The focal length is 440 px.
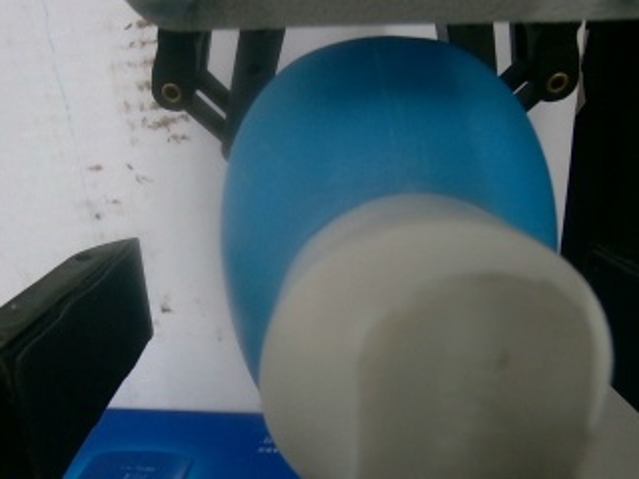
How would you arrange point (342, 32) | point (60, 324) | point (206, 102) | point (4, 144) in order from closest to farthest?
1. point (60, 324)
2. point (206, 102)
3. point (342, 32)
4. point (4, 144)

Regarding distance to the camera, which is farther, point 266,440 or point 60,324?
point 266,440

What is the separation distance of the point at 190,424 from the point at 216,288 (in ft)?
0.339

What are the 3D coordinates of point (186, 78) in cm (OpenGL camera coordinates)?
(-3.3, 4.0, -10.8)

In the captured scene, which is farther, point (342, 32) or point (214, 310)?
point (214, 310)

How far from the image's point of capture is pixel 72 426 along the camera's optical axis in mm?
69

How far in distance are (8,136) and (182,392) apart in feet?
0.682

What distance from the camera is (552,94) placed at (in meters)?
0.110

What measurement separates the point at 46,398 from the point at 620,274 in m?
0.098

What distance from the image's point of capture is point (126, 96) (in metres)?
0.259

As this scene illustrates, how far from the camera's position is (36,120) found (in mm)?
267

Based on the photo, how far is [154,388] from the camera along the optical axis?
0.319 metres

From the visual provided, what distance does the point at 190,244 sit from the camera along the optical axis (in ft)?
0.930

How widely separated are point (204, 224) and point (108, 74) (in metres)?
0.105

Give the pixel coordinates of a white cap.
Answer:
(436, 338)

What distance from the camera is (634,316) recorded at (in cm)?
7.6

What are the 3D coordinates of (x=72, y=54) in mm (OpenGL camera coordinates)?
(-146, 110, -254)

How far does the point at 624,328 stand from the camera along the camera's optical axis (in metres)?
0.078
